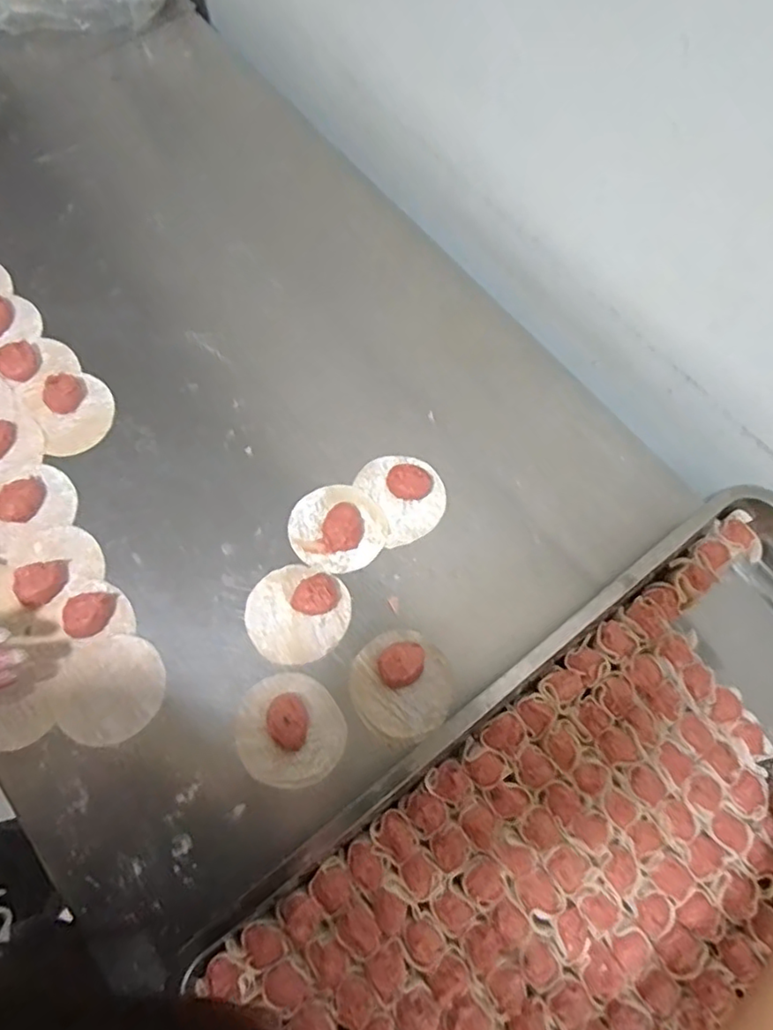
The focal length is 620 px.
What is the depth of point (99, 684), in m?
0.502
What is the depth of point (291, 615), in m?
0.508
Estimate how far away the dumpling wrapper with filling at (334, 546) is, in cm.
54.5
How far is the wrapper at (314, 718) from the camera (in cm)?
48.9
